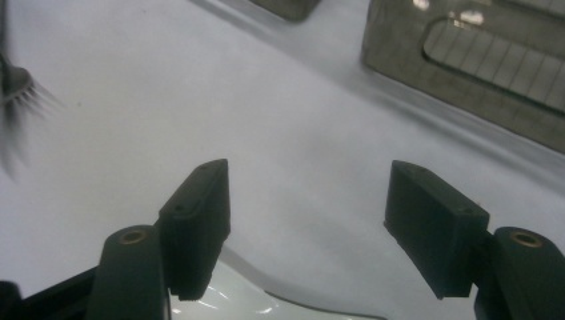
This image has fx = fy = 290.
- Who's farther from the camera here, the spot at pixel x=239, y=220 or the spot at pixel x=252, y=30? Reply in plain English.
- For the spot at pixel x=239, y=220 versus the spot at pixel x=252, y=30, the deeper object is the spot at pixel x=252, y=30.
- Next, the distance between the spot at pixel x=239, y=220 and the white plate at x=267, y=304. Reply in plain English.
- The vector from the spot at pixel x=239, y=220 to the white plate at x=267, y=304 has a length of 5.0 centimetres.
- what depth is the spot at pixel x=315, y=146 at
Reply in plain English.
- The z-distance from the camera to the spot at pixel x=315, y=146 is 18.3 centimetres.
